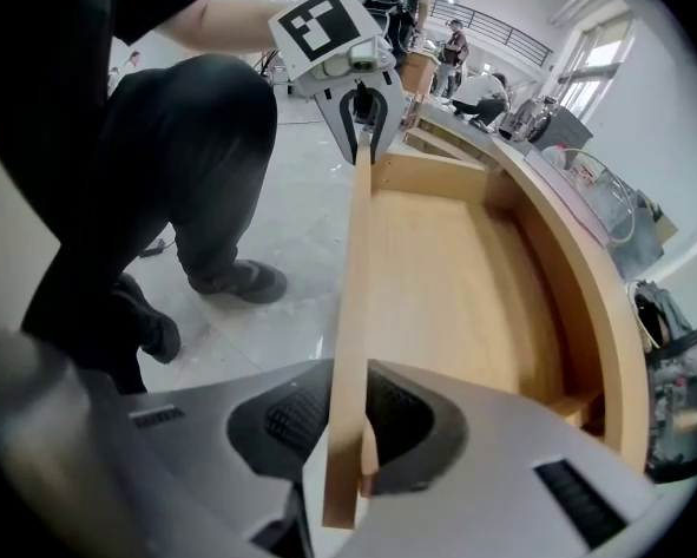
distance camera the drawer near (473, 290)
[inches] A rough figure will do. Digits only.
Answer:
7
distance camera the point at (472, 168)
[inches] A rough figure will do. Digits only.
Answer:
8
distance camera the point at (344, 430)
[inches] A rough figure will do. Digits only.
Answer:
3
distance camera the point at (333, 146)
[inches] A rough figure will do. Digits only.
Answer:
39
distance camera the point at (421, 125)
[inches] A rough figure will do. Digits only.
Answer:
50
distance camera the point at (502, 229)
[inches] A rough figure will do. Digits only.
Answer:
8
